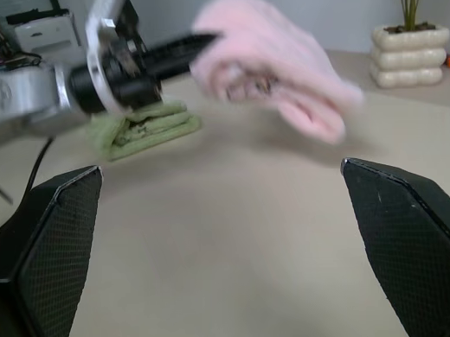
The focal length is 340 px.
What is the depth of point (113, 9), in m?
0.286
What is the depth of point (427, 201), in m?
0.067
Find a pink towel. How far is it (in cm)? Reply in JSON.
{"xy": [265, 60], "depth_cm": 27.8}
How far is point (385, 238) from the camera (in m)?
0.079
